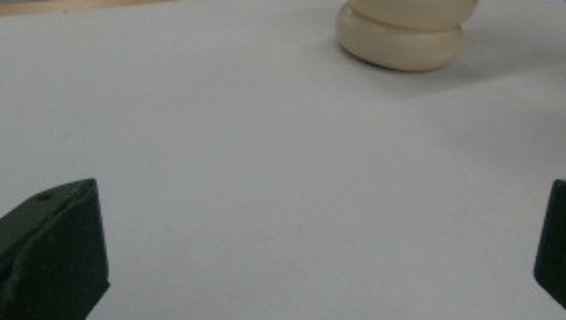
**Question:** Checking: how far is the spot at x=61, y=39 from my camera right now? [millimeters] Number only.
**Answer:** 337

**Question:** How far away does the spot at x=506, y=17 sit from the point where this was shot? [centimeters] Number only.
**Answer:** 51.0

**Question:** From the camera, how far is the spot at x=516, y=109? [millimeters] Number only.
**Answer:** 321

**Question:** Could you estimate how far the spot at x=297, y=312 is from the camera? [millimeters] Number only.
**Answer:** 161

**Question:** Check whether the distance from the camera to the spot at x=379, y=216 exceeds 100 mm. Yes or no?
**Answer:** Yes.

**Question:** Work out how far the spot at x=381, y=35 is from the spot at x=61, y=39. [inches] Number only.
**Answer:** 9.6

